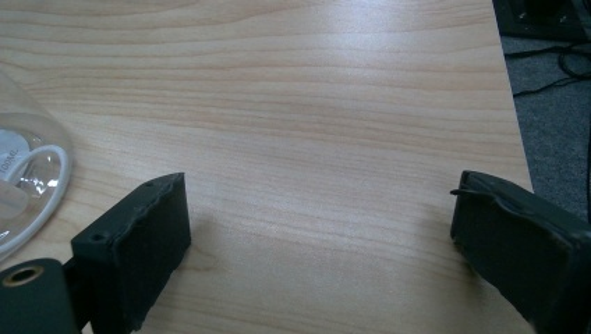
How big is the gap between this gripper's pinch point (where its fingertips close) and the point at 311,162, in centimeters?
0.9

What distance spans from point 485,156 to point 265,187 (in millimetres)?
83

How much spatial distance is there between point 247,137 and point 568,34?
1579 millimetres

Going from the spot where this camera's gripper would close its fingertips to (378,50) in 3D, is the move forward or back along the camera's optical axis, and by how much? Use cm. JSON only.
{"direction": "forward", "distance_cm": 2.8}

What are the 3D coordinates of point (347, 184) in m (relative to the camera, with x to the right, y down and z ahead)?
(0.019, 0.006, 0.109)

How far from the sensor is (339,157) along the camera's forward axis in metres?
0.114

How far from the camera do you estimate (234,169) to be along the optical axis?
0.369 feet

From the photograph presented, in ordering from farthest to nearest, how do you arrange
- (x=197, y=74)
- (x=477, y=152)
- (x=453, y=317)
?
(x=197, y=74) → (x=477, y=152) → (x=453, y=317)

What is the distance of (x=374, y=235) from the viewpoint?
10.0 centimetres

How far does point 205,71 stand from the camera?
136mm

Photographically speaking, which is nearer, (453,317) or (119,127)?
(453,317)

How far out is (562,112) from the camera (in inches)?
39.35

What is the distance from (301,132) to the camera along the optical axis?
12.0cm

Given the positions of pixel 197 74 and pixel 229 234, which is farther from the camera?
pixel 197 74

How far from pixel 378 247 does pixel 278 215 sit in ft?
0.114

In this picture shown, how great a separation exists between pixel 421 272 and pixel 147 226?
80 millimetres

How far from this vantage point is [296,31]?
0.148 meters

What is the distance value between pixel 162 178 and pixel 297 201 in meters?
0.045

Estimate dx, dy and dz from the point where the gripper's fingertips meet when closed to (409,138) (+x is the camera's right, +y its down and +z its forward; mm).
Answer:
(35, -18, 5)

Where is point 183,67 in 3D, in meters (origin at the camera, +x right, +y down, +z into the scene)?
(-0.051, -0.045, 0.138)

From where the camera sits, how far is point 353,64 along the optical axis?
0.136 m

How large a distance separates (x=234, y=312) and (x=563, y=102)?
4.391 feet

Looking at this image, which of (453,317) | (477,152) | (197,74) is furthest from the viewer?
(197,74)

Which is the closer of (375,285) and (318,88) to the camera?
(375,285)

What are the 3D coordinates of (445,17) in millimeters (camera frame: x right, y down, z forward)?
(75, -75, 151)

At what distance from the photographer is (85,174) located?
0.370ft

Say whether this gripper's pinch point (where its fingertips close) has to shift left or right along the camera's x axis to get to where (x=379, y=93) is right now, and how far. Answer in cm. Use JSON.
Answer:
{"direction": "right", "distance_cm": 2.7}
